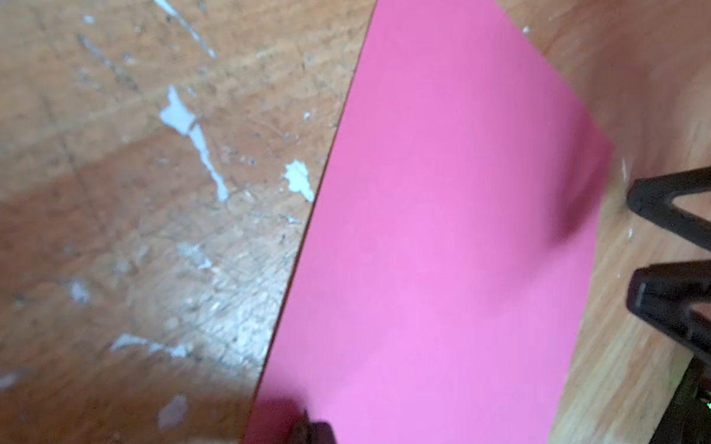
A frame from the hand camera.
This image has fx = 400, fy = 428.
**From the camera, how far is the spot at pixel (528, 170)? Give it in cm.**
15.2 cm

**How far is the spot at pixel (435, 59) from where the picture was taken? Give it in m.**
0.114 m

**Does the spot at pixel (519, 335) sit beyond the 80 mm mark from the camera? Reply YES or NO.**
YES

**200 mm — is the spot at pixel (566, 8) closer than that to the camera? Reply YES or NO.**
YES

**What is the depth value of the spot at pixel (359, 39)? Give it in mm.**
96 mm

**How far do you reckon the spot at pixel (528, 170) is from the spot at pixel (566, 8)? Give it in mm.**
59 mm

